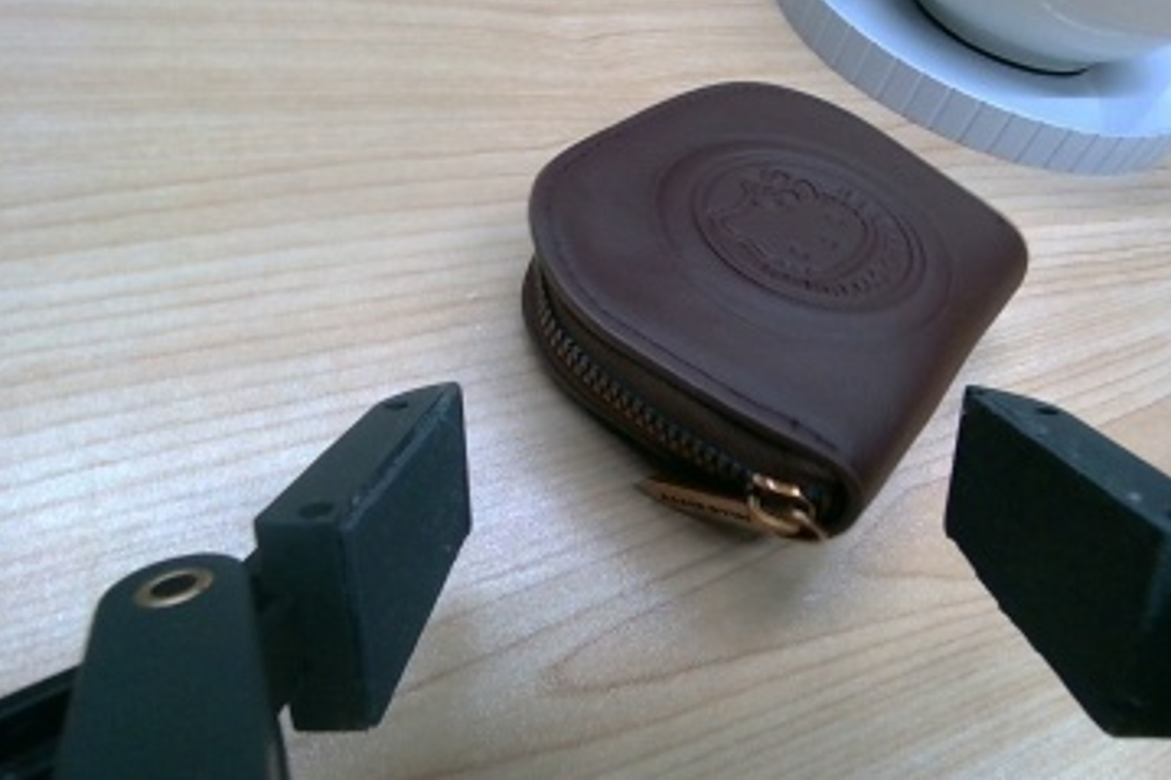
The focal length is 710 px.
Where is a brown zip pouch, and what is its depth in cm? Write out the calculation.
Position in the image: (774, 279)
Endpoints: (548, 168), (925, 419)
Size in pixels = √((925 - 548)² + (419 - 168)²) = 453 px
Real size ≈ 8.4 cm
Depth = focal length × real size / size in pixels = 710 × 8.4 / 453 = 13.2 cm
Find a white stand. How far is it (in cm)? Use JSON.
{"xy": [1097, 119], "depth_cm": 23.6}
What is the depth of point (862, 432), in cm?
11.5
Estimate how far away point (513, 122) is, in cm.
19.1
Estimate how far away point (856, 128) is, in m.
0.173
